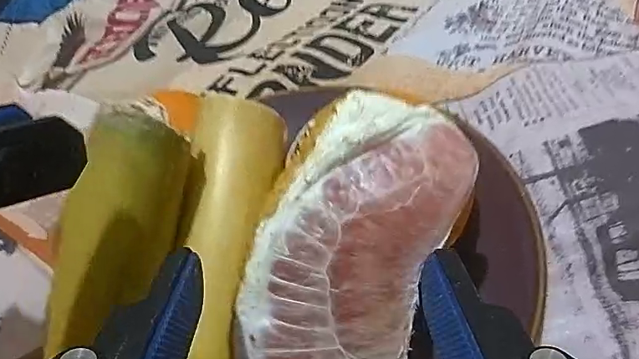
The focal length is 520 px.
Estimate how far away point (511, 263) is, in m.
0.161
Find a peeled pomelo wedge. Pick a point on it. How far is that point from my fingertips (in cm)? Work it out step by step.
Where the fingertips would meet: pixel (314, 280), depth ≈ 12.9 cm
Peeled pomelo wedge: pixel (376, 183), depth ≈ 13.5 cm
Forward = object depth - fingertip depth = 13.5 - 12.9 = 0.6 cm
Right of the fingertips ≈ 1.6 cm
Down from the fingertips ≈ -2.4 cm
Distance = √(forward² + right² + down²) = √(0.6² + 1.6² + (-2.4)²) = 2.9 cm
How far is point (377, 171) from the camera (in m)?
0.136
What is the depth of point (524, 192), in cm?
17.6
